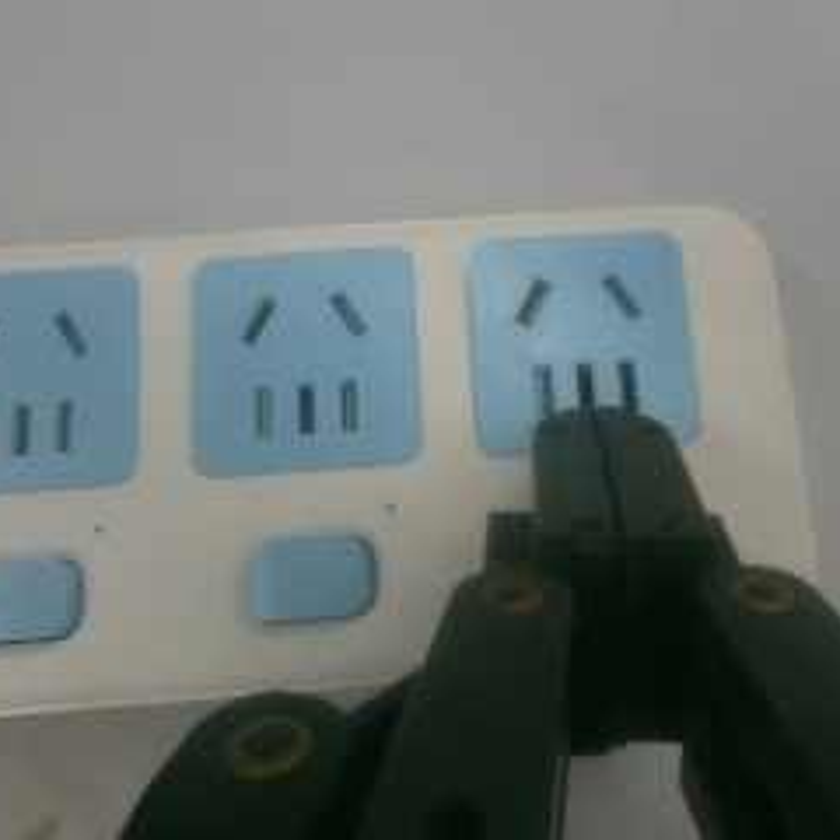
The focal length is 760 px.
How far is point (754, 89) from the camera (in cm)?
15.9
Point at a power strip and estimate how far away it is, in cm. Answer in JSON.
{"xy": [313, 645], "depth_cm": 10.8}
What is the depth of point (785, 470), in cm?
11.6
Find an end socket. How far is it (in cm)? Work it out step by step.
Pixel: (582, 330)
Opposite edges: (469, 349), (692, 333)
Size in pixels = √((692 − 469)² + (349 − 333)²) = 224 px
Real size ≈ 3.5 cm
Distance = focal length × real size ÷ size in pixels = 760 × 3.5 ÷ 224 = 11.9 cm
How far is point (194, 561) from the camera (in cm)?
10.9
